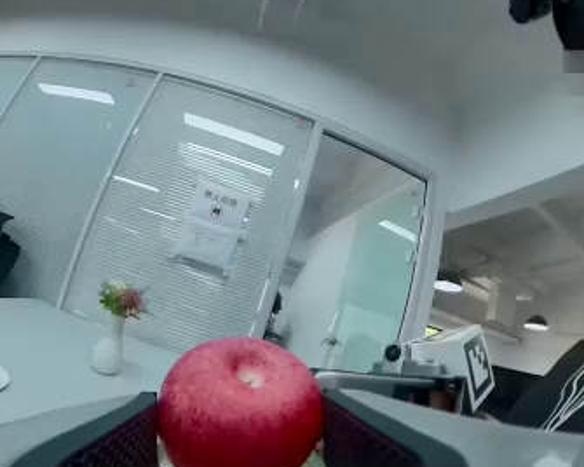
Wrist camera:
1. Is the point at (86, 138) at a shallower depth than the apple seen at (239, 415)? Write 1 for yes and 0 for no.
0
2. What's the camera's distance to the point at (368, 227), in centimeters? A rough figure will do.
I'd say 187 cm.
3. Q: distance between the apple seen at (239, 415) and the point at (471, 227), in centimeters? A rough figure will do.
Estimated: 236 cm.
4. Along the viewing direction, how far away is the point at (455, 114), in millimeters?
About 2257 mm from the camera.
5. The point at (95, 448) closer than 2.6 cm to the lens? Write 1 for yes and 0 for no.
0
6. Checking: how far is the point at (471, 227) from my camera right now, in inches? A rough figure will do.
About 76 in.
